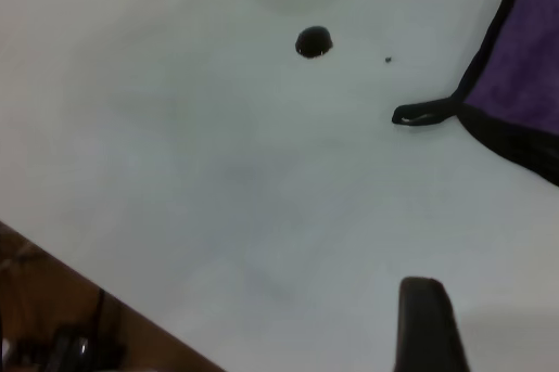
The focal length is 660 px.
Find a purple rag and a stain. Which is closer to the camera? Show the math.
Purple rag: pixel (545, 94), depth ≈ 43.6 cm
Stain: pixel (313, 42), depth ≈ 49.9 cm
Compare the depths: 43.6 < 49.9
Closer: purple rag
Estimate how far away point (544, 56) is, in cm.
44.7
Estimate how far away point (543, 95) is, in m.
0.44
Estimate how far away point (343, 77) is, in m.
0.49
